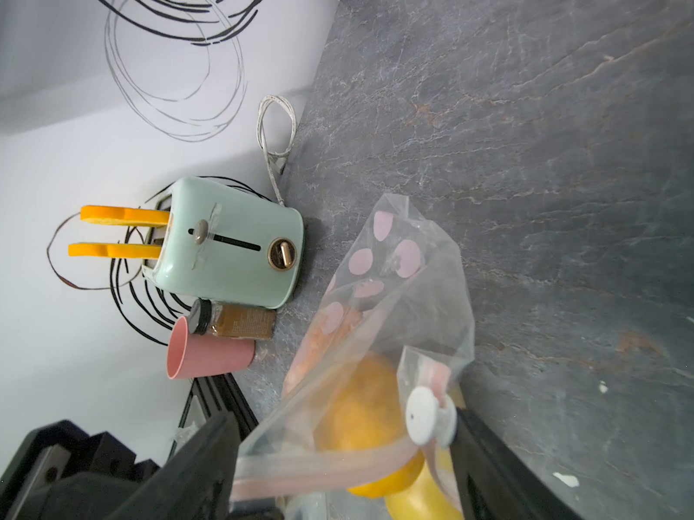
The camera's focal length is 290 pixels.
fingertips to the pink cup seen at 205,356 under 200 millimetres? No
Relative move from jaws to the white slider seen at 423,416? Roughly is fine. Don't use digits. Twenty-four millimetres right, ten millimetres up and four millimetres back
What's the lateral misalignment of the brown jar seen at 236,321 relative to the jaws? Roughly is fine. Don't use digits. One hundred forty-three millimetres left
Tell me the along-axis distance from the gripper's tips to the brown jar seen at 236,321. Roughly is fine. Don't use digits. Two hundred forty-six millimetres
